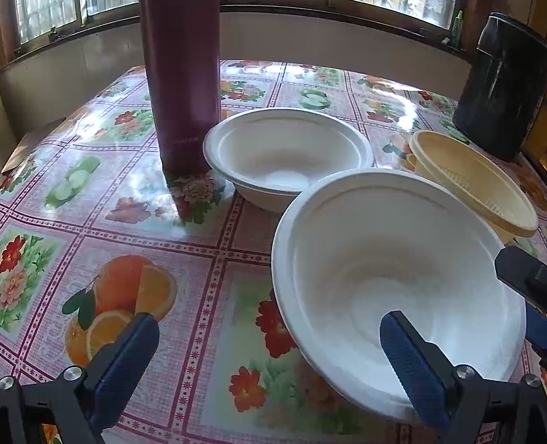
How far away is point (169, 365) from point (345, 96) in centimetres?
43.9

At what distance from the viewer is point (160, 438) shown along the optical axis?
3.95 inches

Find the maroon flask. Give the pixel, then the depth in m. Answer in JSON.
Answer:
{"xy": [180, 52], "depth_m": 0.166}

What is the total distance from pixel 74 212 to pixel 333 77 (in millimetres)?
469

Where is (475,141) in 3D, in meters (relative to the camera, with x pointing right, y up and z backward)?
(0.341, 0.139, -0.363)

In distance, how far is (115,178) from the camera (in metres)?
0.235

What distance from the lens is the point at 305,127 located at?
0.248 metres

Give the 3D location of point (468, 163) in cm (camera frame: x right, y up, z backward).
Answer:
(21.3, 6.6, -24.4)

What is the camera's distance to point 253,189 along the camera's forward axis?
6.51 inches

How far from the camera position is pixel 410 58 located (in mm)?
938

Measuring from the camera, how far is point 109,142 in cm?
28.2

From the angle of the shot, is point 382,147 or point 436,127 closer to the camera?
point 382,147

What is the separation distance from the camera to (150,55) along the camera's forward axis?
167mm

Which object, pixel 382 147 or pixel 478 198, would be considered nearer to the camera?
pixel 478 198

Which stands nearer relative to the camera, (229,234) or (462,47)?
(229,234)

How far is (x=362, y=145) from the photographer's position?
0.211 meters

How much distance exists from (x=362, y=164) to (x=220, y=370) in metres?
0.167

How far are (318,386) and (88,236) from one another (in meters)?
0.197
